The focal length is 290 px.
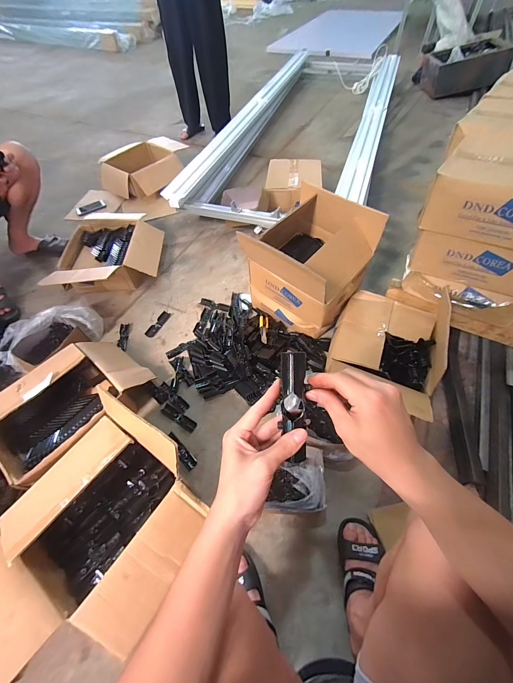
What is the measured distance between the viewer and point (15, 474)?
720mm

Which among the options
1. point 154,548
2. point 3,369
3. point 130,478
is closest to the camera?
point 154,548

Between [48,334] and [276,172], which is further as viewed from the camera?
[276,172]

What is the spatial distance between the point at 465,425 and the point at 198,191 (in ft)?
4.647

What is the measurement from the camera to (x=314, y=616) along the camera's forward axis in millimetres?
641

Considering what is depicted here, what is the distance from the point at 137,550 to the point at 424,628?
0.537 meters

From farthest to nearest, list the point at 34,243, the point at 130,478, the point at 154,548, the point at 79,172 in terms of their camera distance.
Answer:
the point at 79,172 → the point at 34,243 → the point at 130,478 → the point at 154,548

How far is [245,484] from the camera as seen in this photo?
0.998 ft

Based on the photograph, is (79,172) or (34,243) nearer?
(34,243)

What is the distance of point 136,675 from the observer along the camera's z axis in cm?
26.5

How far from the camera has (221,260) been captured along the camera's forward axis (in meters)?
1.330

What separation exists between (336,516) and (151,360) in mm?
746

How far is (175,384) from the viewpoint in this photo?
967 millimetres

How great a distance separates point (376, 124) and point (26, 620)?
2.285m

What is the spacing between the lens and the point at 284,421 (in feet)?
1.143

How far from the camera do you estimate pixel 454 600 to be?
32.8cm

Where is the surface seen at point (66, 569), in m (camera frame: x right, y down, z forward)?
(-0.446, 0.534, 0.675)

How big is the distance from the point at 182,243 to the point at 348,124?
162.7cm

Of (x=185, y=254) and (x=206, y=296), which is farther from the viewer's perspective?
(x=185, y=254)

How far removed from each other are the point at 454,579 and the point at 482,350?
2.893 feet

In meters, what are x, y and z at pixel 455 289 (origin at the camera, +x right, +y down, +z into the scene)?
(0.573, -0.150, 0.828)

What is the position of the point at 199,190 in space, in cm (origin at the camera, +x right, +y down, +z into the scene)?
(-27.4, -73.2, 139.3)

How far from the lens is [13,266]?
1286mm
